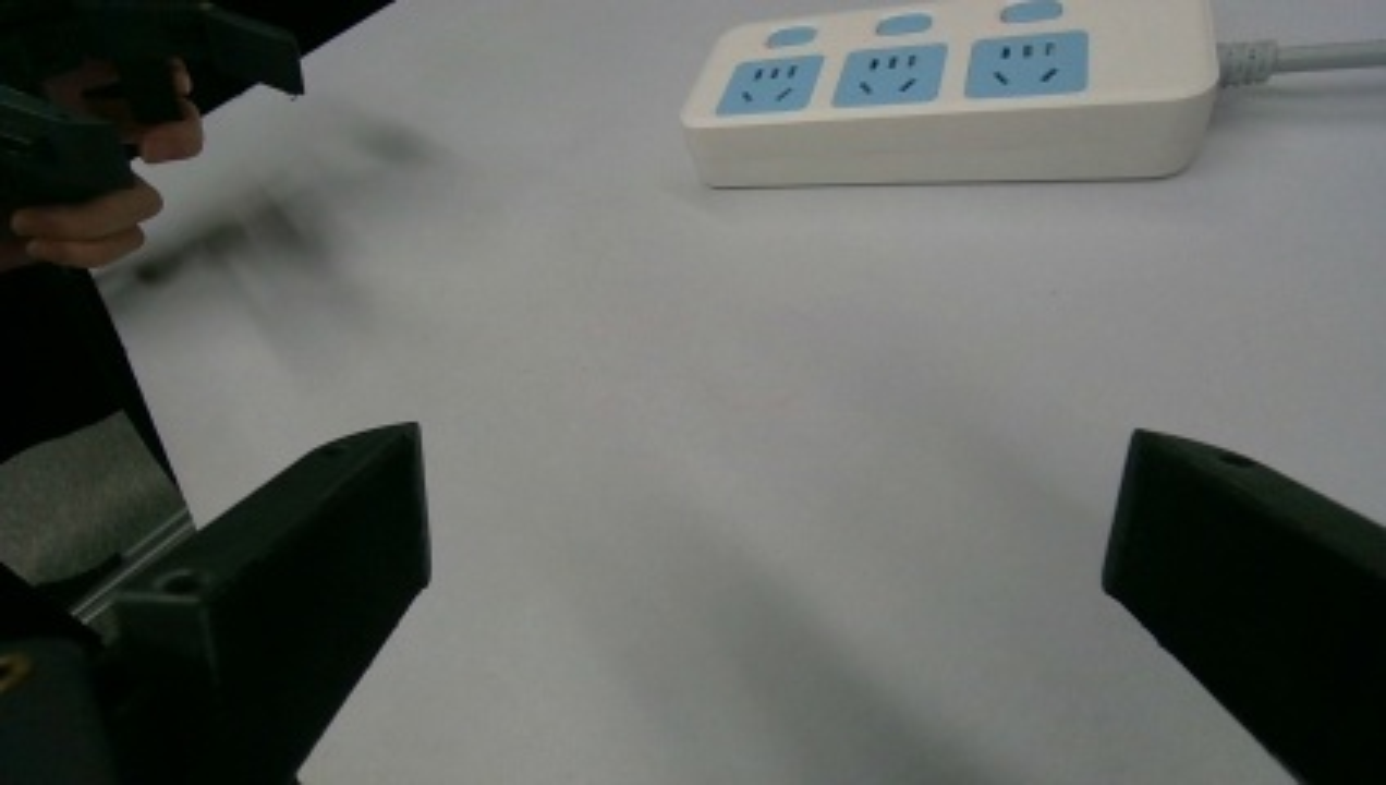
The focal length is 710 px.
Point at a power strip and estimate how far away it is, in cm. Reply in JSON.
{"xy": [946, 89], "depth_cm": 22.5}
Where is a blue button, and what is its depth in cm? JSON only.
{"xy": [792, 37], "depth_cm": 27.1}
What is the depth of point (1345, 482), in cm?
15.3
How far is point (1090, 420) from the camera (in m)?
0.178
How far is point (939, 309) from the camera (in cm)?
21.2
